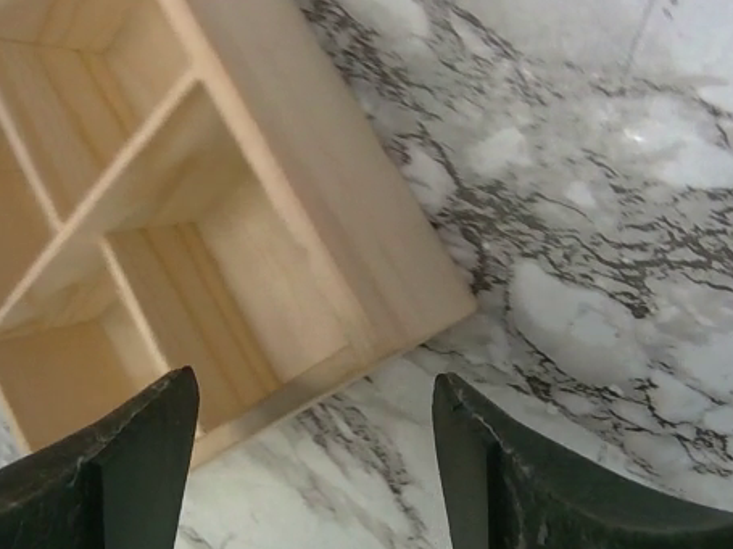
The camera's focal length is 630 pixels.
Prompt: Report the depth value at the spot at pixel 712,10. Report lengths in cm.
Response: 13.9

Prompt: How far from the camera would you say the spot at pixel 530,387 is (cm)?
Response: 17.2

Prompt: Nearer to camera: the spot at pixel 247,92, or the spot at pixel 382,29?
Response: spot at pixel 247,92

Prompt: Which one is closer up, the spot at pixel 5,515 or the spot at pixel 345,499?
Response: spot at pixel 5,515

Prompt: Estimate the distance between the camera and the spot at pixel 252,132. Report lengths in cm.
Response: 14.1

